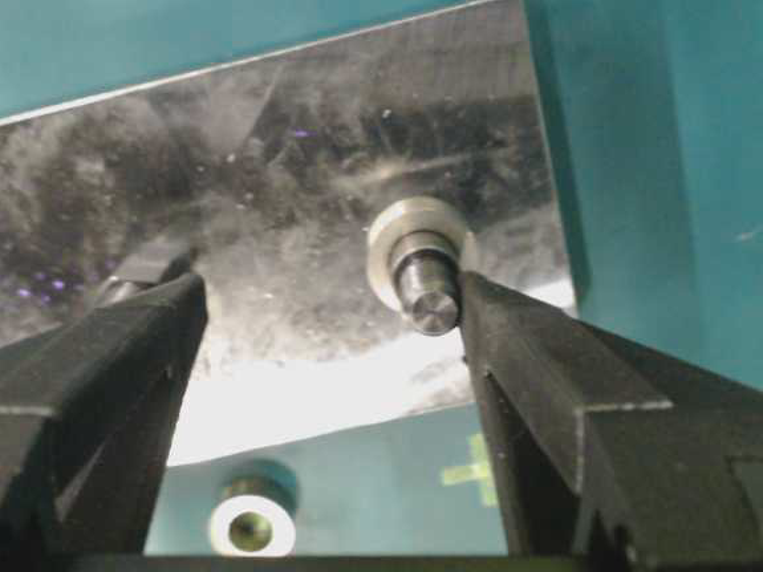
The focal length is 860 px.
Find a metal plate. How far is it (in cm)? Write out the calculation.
Pixel: (277, 153)
Edge pixels: (219, 66), (311, 435)
Apparent size = sqrt((311 - 219)^2 + (435 - 66)^2) = 380 px
Real size ≈ 9.9 cm
Depth = focal length * real size / apparent size = 860 * 9.9 / 380 = 22.4 cm
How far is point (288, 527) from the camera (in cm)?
25.9
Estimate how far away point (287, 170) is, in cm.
21.0
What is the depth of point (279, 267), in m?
0.218
